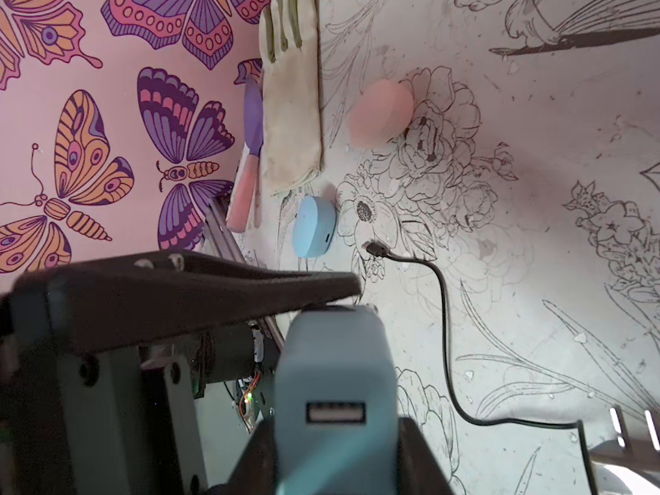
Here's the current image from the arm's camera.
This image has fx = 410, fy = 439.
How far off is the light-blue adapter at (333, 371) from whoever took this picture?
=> 86 millimetres
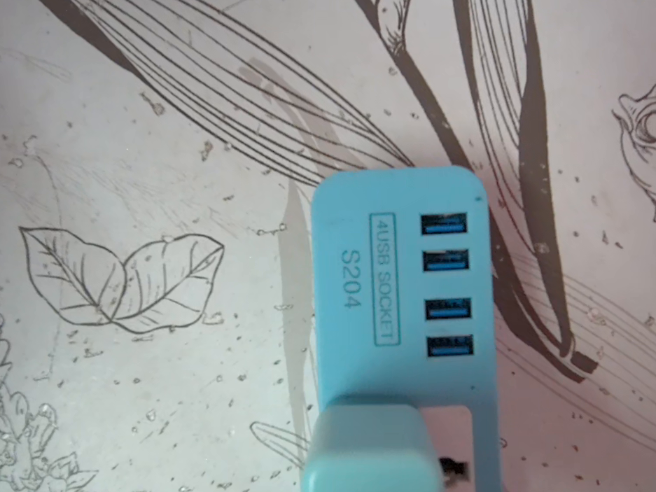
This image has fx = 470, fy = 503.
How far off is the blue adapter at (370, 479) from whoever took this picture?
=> 80 millimetres
